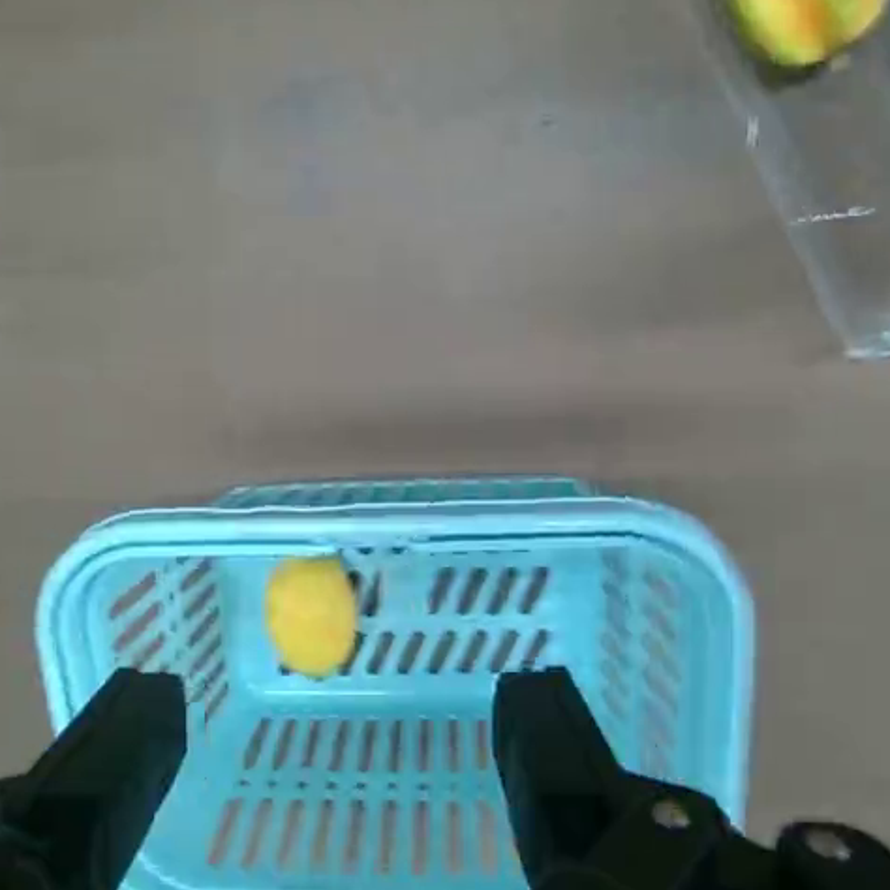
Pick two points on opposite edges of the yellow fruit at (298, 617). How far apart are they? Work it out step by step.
Real size ≈ 5.6 cm
Opposite edges: (267, 617), (355, 617)
Size in pixels = 355 − 267 = 88 px
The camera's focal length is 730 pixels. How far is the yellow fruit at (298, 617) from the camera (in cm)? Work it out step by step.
Depth = focal length × real size ÷ size in pixels = 730 × 5.6 ÷ 88 = 46.5 cm
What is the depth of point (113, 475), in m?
0.510
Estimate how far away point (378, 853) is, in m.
0.406
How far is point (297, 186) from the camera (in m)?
0.453
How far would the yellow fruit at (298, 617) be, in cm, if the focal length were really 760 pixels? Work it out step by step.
Depth = focal length × real size ÷ size in pixels = 760 × 5.6 ÷ 88 = 48.4 cm
